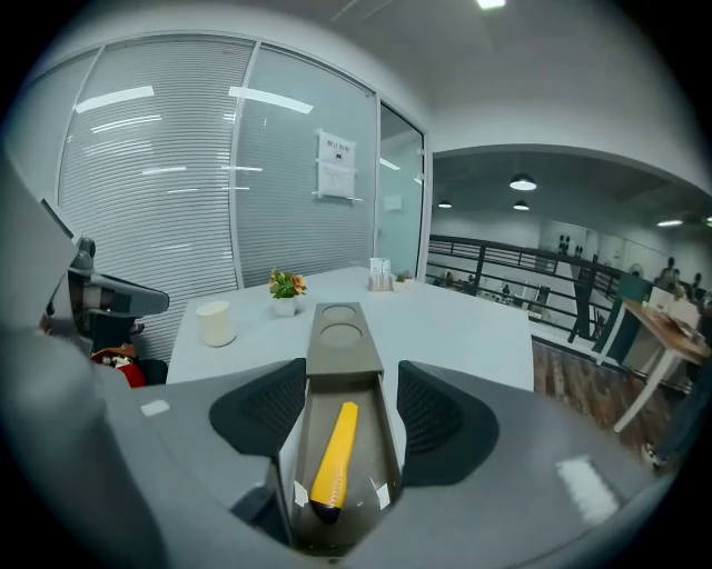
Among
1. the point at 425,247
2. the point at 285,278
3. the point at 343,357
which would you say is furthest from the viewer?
the point at 425,247

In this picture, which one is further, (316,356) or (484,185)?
(484,185)

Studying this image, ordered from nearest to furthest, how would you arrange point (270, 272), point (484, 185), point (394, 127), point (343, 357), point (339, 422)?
point (339, 422) → point (343, 357) → point (270, 272) → point (394, 127) → point (484, 185)

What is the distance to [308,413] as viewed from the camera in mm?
192

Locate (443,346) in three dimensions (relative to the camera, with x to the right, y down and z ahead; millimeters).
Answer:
(211, 154, 358)

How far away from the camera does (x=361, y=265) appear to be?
144.1 centimetres

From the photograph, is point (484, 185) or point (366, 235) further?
point (484, 185)

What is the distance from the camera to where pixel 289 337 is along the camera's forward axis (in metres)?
0.393

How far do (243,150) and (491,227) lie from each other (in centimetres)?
637.5

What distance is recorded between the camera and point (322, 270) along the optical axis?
1.209m

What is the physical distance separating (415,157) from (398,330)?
2110 millimetres

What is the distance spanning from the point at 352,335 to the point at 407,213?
1809mm

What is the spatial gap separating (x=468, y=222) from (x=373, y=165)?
5303 millimetres

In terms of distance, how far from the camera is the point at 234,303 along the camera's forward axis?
1.825ft

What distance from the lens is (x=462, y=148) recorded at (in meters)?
1.504

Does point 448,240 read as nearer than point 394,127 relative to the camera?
No

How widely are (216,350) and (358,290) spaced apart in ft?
1.786

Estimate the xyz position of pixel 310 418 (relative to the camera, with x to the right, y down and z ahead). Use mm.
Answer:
(-62, 197, 198)

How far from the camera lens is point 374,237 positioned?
1.432 meters

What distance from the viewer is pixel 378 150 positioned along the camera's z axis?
122.3 cm

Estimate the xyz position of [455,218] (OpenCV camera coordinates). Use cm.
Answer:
(351.8, -218.5, 513.2)

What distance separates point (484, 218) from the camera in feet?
14.695

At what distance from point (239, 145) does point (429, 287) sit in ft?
4.118
